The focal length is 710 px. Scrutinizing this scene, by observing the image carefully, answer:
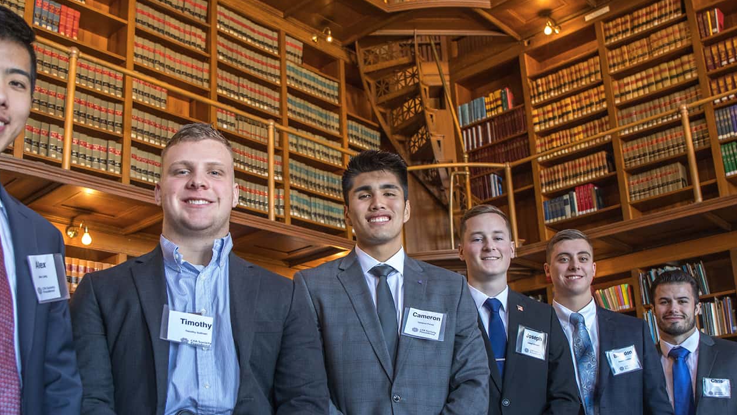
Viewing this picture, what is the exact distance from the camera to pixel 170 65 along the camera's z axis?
6.67 m

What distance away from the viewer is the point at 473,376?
6.78ft

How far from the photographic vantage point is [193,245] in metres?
1.71

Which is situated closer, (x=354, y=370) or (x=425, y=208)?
(x=354, y=370)

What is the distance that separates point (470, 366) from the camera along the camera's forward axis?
2.09m

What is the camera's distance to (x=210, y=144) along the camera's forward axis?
179 cm

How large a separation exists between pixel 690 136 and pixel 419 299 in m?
5.04

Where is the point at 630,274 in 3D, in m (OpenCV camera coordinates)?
(2.60, 0.67, 7.22)

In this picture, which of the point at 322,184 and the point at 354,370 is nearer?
the point at 354,370

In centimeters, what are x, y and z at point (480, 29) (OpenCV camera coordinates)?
(127, -204, 840)

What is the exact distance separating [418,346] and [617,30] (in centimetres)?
652

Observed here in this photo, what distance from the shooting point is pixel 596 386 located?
2.76 metres

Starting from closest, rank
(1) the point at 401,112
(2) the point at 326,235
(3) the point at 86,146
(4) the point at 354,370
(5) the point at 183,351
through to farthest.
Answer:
(5) the point at 183,351 < (4) the point at 354,370 < (3) the point at 86,146 < (2) the point at 326,235 < (1) the point at 401,112

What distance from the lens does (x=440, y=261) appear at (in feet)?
23.8

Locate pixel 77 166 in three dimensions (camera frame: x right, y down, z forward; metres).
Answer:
(-2.28, -0.32, 5.51)

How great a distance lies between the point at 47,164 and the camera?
5183 mm

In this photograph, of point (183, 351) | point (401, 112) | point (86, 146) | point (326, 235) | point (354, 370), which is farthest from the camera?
point (401, 112)

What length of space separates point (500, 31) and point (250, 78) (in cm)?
298

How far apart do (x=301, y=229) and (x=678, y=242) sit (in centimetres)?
357

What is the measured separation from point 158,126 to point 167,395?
16.7 feet

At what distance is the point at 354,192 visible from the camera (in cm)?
232

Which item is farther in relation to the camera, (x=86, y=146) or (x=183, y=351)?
(x=86, y=146)

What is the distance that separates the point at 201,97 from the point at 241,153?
2.34ft
